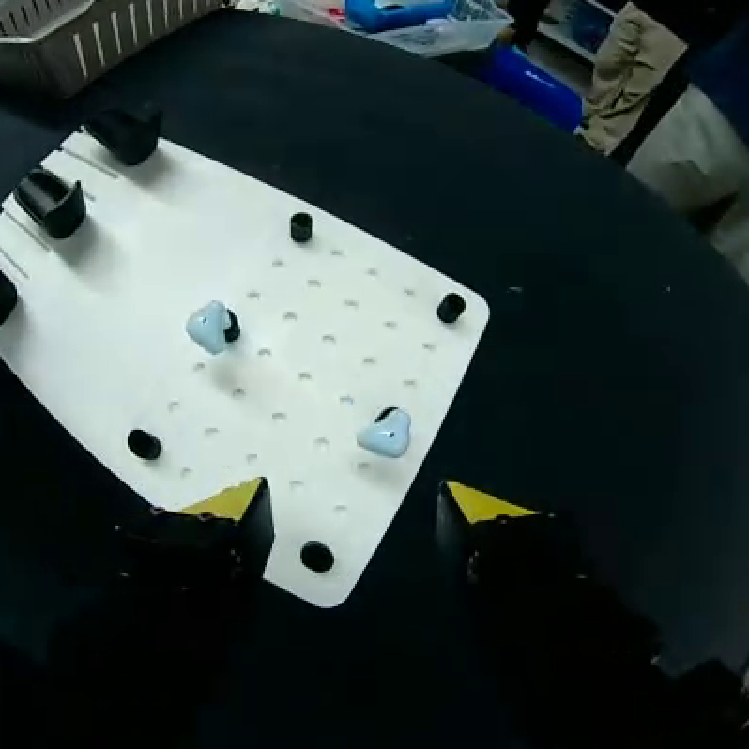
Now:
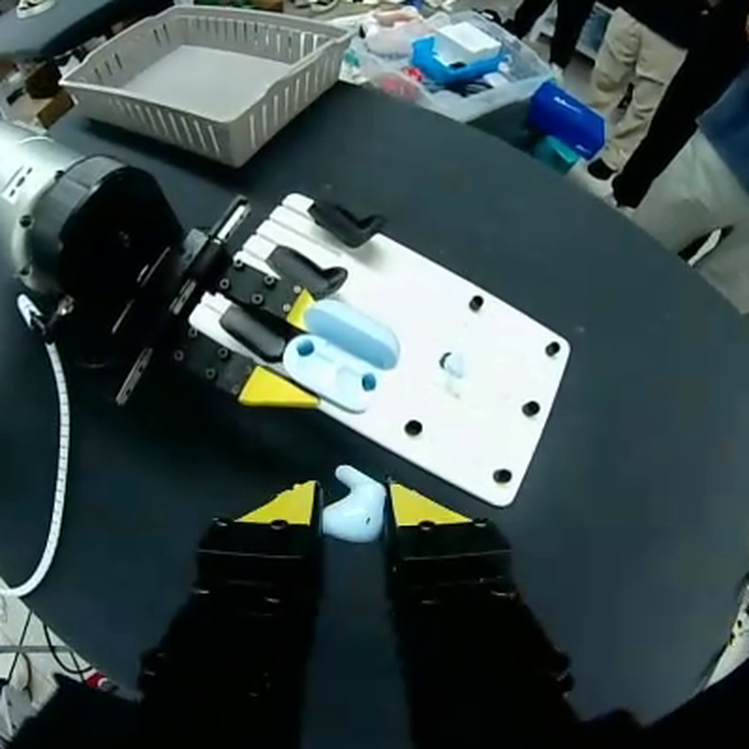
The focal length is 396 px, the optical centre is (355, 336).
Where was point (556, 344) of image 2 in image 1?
[457, 299]
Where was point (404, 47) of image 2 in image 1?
[342, 1]
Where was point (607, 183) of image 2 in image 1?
hidden
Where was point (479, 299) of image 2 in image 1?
[305, 219]
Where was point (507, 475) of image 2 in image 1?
[322, 550]
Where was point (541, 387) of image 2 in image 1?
[419, 381]
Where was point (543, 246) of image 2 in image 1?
[454, 163]
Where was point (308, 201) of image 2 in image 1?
hidden
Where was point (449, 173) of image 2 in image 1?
[322, 79]
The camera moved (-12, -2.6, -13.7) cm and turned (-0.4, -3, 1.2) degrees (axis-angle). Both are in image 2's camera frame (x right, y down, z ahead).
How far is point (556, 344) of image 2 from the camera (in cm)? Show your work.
Match in image 1: (457, 299)
Lens distortion: too large to triangulate
Depth: about 31.3 cm
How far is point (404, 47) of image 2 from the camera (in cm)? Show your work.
Match in image 1: (342, 1)
Lens distortion: too large to triangulate
Depth: about 71.5 cm
